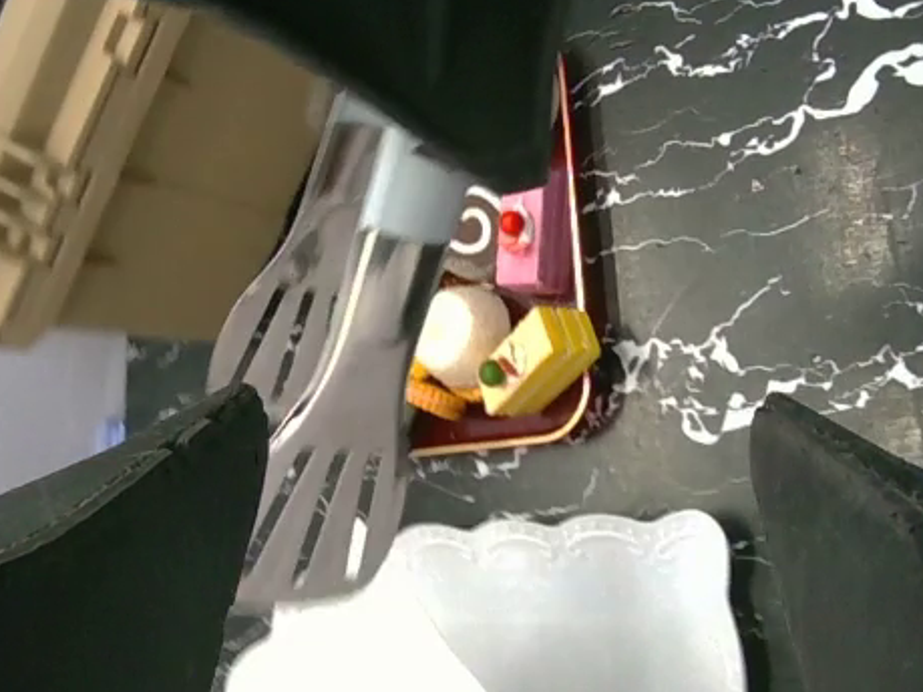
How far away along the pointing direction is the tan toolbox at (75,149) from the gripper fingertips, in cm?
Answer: 27.2 cm ahead.
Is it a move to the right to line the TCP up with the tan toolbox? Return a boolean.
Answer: False
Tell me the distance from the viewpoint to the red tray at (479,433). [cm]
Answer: 49.8 cm or so.
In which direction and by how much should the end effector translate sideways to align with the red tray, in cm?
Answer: Around 2.0 cm left.
